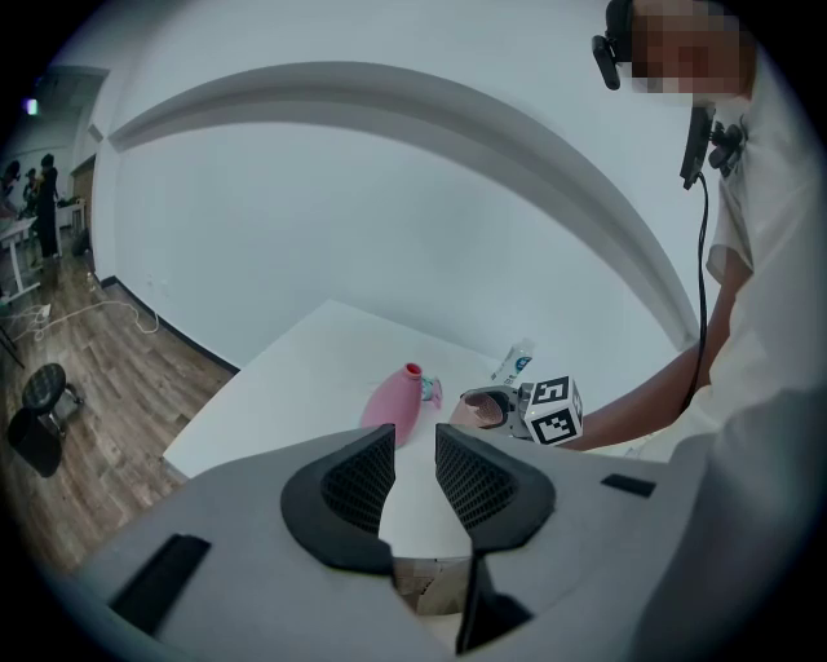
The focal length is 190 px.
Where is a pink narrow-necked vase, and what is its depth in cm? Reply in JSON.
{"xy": [394, 404], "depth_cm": 24.9}
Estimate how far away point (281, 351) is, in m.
0.366
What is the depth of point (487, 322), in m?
0.711
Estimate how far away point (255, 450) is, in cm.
19.3
